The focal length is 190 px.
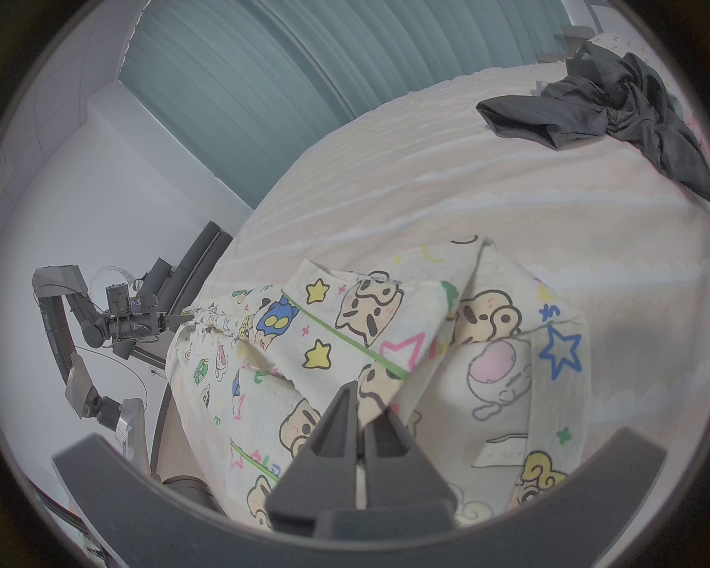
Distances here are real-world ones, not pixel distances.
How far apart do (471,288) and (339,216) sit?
0.22 m

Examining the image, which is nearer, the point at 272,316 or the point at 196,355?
the point at 272,316

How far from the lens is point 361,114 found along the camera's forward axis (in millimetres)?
1044

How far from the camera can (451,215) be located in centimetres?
15.2

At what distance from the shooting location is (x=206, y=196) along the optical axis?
1657 mm

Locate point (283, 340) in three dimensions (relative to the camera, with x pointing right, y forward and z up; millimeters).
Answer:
(-55, 141, -44)

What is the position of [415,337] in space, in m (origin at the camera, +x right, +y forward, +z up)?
(0.025, 0.076, -0.022)

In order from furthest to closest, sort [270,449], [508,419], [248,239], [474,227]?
1. [248,239]
2. [474,227]
3. [270,449]
4. [508,419]

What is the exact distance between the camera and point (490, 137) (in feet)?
0.59

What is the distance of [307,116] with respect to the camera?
1.13 meters

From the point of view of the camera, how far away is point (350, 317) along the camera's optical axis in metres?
0.12

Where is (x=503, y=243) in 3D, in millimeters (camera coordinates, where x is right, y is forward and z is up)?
(105, 112, 29)

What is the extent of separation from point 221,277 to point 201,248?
1720 millimetres

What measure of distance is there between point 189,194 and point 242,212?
26.31 inches

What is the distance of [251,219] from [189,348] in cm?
57.8

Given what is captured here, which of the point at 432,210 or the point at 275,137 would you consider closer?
the point at 432,210

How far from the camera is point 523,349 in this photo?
0.253 feet

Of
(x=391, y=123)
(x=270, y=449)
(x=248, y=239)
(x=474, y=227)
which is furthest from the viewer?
(x=248, y=239)

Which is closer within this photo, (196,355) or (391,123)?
(196,355)

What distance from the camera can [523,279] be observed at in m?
0.08

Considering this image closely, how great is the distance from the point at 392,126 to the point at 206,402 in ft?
2.27

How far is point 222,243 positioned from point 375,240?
7.426 ft

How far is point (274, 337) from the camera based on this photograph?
146mm
